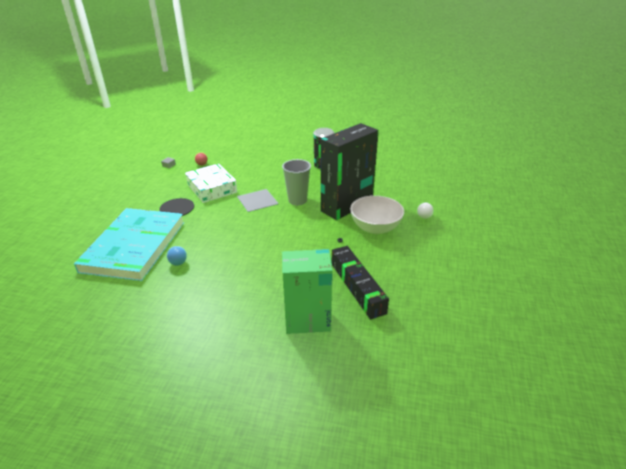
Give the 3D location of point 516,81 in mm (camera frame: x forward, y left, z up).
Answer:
(2217, -983, 741)

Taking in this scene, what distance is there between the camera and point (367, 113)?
1.901 metres

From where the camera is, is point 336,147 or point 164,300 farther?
point 336,147

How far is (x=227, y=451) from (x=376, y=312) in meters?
0.394

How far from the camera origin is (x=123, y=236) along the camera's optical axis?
1.156 m

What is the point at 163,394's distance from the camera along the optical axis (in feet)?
2.679

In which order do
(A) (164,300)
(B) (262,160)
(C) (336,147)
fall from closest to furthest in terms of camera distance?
(A) (164,300) → (C) (336,147) → (B) (262,160)

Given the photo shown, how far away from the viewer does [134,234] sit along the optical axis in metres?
1.162

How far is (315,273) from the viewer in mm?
838

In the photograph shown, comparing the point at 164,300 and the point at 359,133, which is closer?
the point at 164,300

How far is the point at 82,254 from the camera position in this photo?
45.09 inches

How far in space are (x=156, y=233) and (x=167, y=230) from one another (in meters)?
0.028

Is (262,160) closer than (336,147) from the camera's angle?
No

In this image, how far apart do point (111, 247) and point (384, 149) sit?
958mm

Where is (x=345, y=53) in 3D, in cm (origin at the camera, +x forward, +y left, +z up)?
(265.5, -18.6, 105.0)

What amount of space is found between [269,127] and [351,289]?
38.58 inches

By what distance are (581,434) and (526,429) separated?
8.7 cm

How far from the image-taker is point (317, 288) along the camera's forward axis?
2.824 feet

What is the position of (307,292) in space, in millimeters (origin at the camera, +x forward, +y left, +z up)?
(865, 10, -110)

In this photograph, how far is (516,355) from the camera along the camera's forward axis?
880 mm

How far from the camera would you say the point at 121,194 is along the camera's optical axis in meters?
1.379

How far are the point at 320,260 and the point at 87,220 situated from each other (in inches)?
30.20

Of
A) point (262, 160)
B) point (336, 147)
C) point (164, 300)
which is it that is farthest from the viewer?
point (262, 160)
